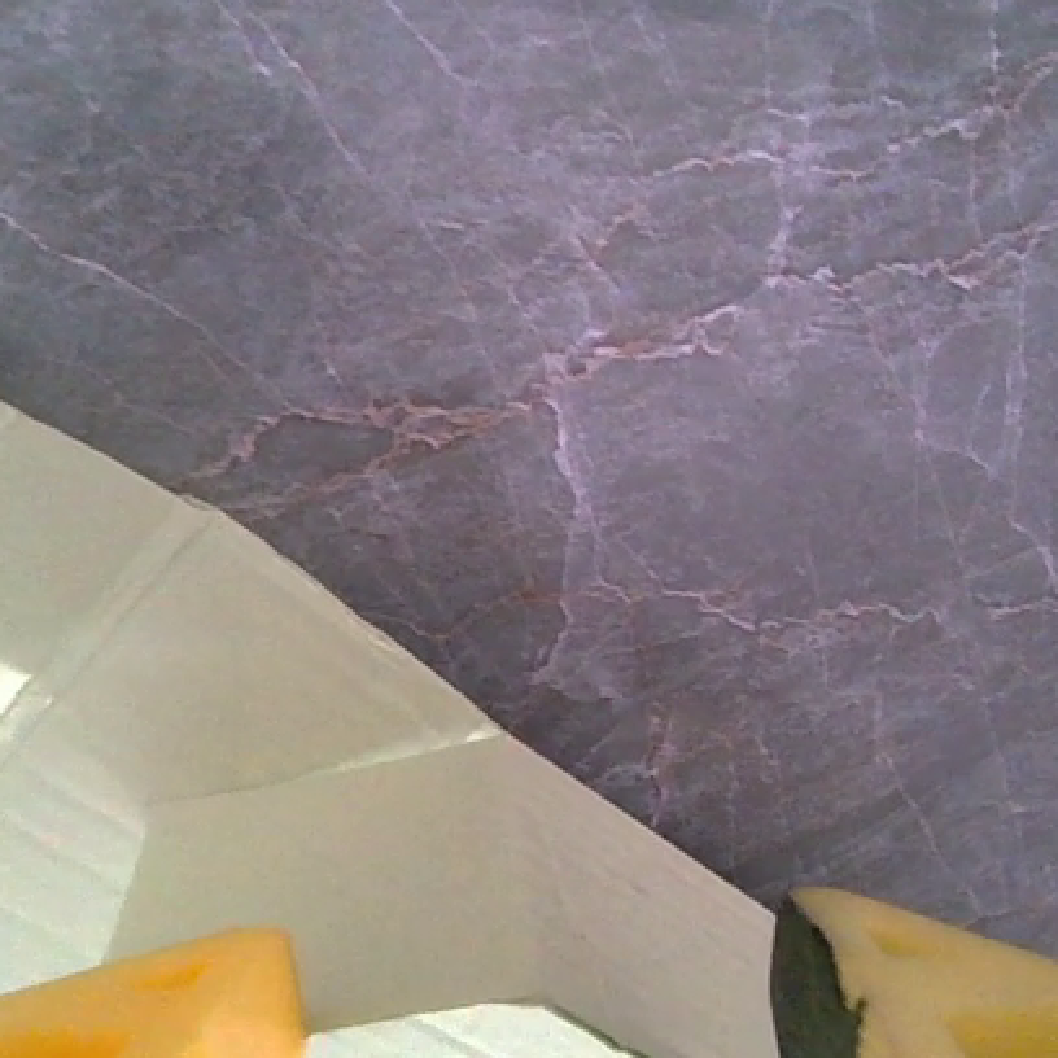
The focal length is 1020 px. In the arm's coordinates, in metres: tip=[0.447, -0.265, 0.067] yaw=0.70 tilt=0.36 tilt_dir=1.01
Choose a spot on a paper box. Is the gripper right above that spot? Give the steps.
Paper box: at (296, 799)
Spot straight below the gripper: (520, 927)
Offset right in the picture ≈ -0.016 m
Offset up in the picture ≈ -0.002 m
Picture right, in the arm's axes = (cos(yaw), sin(yaw)) = (cos(0.70), sin(0.70)) = (0.765, 0.644)
Picture up, in the arm's axes = (-sin(yaw), cos(yaw)) = (-0.644, 0.765)
Move = offset right · picture right + offset up · picture up = -0.016 · (0.765, 0.644) + (-0.002) · (-0.644, 0.765) = (-0.011, -0.012) m
Target = tip + move = (0.447, -0.265) + (-0.011, -0.012) = (0.436, -0.277) m
Length of the move = √((-0.011)² + (-0.012)²) = 0.016 m
Lined up (within 0.02 m)? 0.016 < 0.02, so yes
